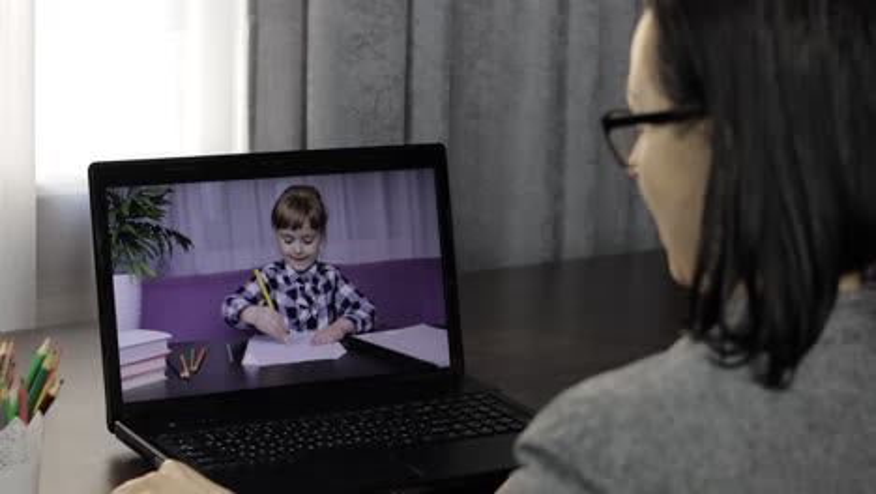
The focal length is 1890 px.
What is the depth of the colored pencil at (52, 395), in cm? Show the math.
Opposite edges: (60, 378), (40, 414)
True span parallel to the image plane ≈ 3.4 cm
Span in pixels = √((60 - 40)² + (414 - 378)²) = 41 px
Depth = focal length · true span / span in pixels = 1890 · 3.4 / 41 = 156.7 cm
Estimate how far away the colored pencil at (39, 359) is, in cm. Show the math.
Opposite edges: (50, 337), (26, 385)
True span parallel to the image plane ≈ 4.5 cm
Span in pixels = √((50 - 26)² + (385 - 337)²) = 54 px
Depth = focal length · true span / span in pixels = 1890 · 4.5 / 54 = 157.5 cm
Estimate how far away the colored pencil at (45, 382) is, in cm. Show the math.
Opposite edges: (59, 354), (29, 412)
True span parallel to the image plane ≈ 5.5 cm
Span in pixels = √((59 - 29)² + (412 - 354)²) = 65 px
Depth = focal length · true span / span in pixels = 1890 · 5.5 / 65 = 159.9 cm
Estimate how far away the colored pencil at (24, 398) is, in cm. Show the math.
Opposite edges: (21, 378), (25, 424)
True span parallel to the image plane ≈ 3.7 cm
Span in pixels = √((25 - 21)² + (424 - 378)²) = 46 px
Depth = focal length · true span / span in pixels = 1890 · 3.7 / 46 = 152.0 cm
